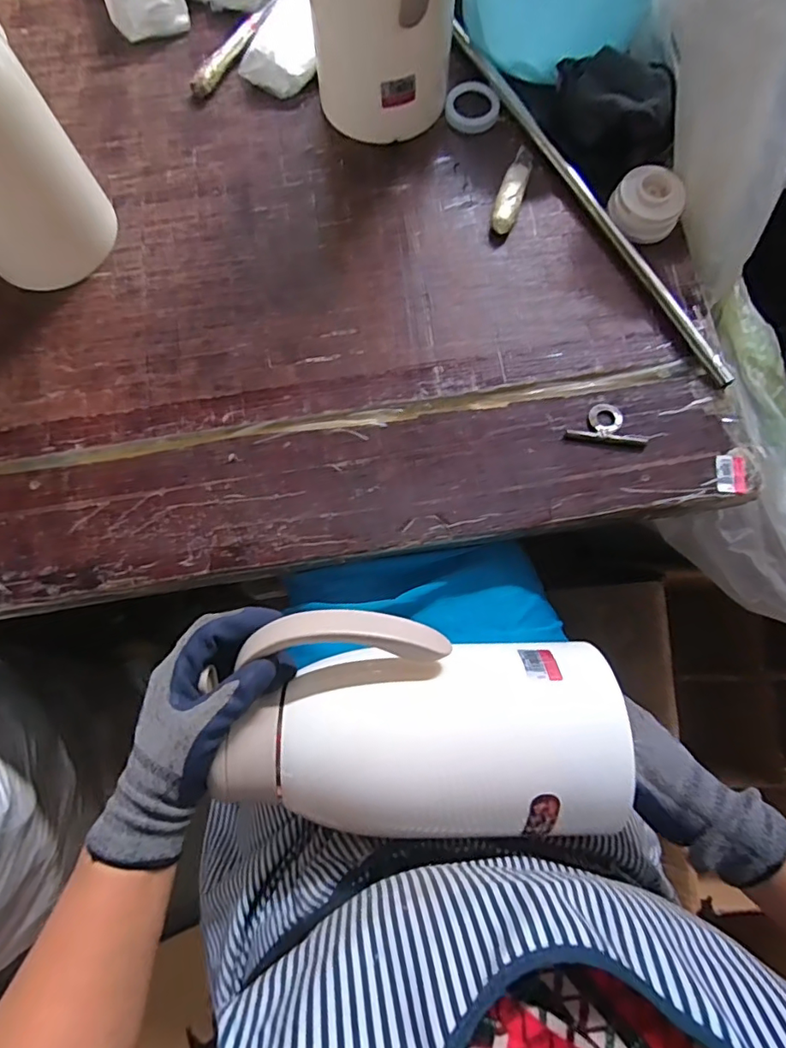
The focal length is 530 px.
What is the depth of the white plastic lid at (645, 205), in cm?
50.9
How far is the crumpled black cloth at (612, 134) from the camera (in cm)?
52.0
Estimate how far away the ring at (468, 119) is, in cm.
55.4
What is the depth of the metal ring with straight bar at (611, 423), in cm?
47.4
